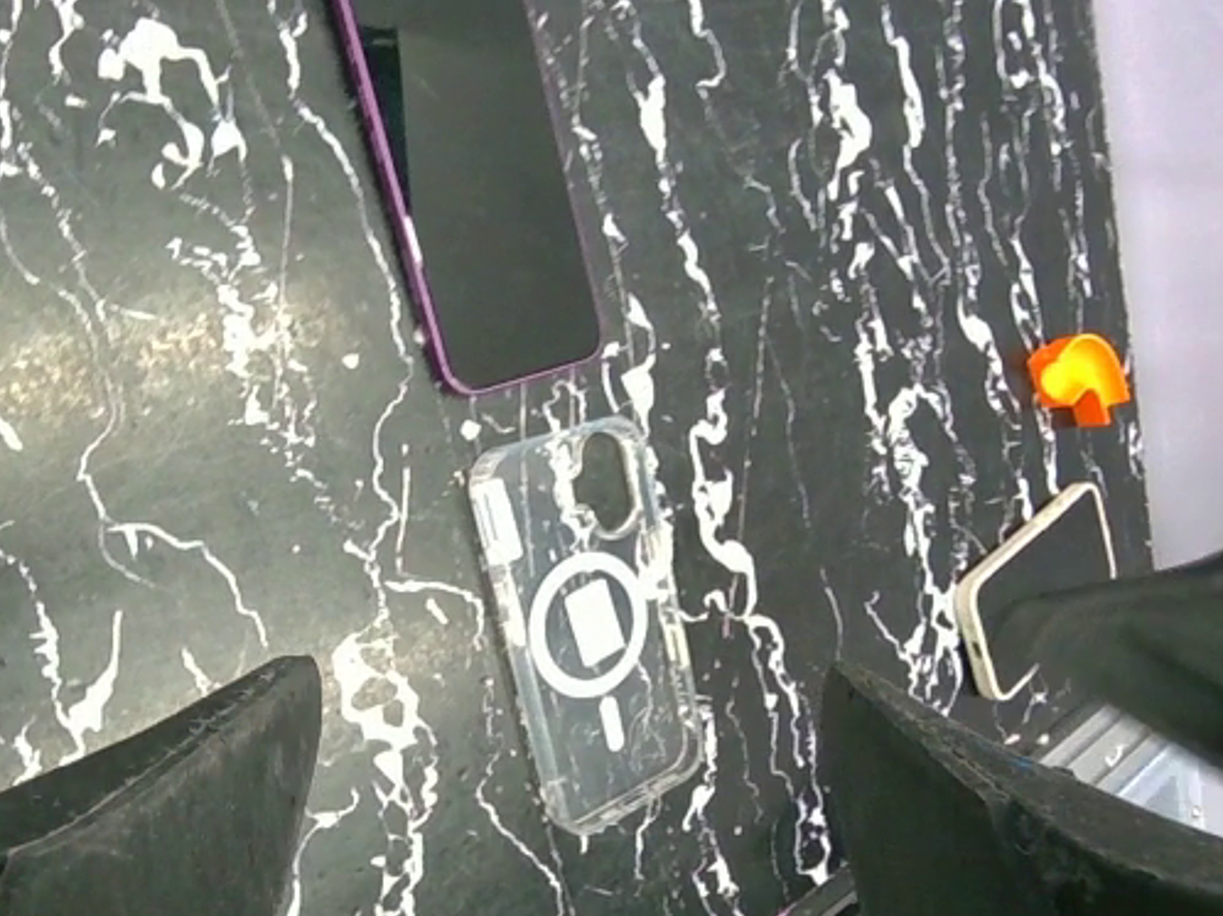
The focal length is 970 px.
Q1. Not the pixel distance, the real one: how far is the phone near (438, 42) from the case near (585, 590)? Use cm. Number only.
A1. 19.8

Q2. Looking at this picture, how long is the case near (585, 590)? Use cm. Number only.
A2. 15.3

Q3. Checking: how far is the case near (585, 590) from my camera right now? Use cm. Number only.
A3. 37.2

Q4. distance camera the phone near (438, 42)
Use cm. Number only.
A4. 32.0

